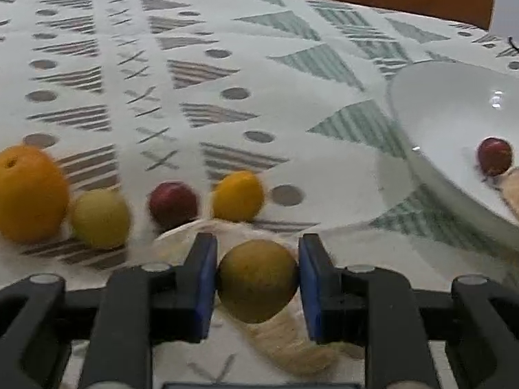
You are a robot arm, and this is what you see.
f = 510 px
<question>If the robot picked up the yellow-green fruit at [102, 219], would it need to carry it left or right to reach the brownish-green round fruit at [256, 278]?</question>
<answer>right</answer>
<question>would the yellow-green fruit at [102, 219] travel farther from the camera or closer to it on its way to the brownish-green round fruit at [256, 278]?</question>
<answer>closer</answer>
<question>With the red fruit at [174, 203] as the fixed target, is the plate at [429, 97] moved down or up in the image?</question>
<answer>down</answer>
<question>Where the plate at [429, 97] currently is, that's where the yellow-green fruit at [102, 219] should go; what's the move in the camera's left/right, up/down and forward/back directions? (Unit: centimeters) No need to be exact. Use signs: + is right and up and forward.</question>
<answer>[19, 6, 14]</answer>
<question>Horizontally in the photo, is the path from the red fruit at [174, 203] to the plate at [429, 97] to the right or to the left?</question>
<answer>right</answer>
<question>Is the red fruit at [174, 203] narrower than a width of 4.7 centimetres? True or false?</question>
<answer>true</answer>
<question>Tell me whether the red fruit at [174, 203] has to head closer to the camera or farther from the camera to reach the plate at [429, 97].</question>
<answer>farther</answer>
